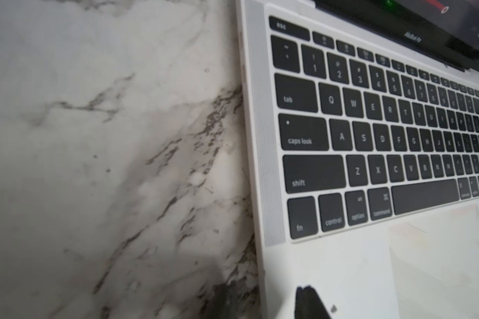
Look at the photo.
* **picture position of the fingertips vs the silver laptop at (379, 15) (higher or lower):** lower
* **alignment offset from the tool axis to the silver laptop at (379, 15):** 2.8 inches to the right and 3.5 inches up
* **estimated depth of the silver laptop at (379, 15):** 6.2 inches
